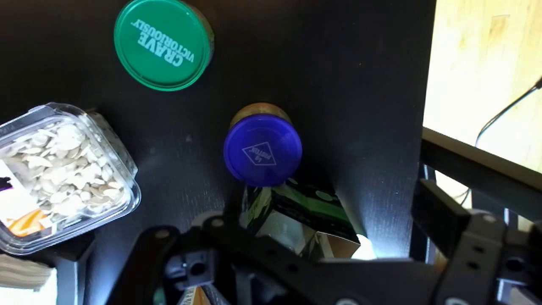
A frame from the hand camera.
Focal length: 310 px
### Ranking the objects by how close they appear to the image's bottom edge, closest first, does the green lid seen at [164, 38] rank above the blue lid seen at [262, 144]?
no

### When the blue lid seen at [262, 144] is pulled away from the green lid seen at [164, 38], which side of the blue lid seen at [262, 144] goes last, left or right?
left

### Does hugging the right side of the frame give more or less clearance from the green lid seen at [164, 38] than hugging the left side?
more

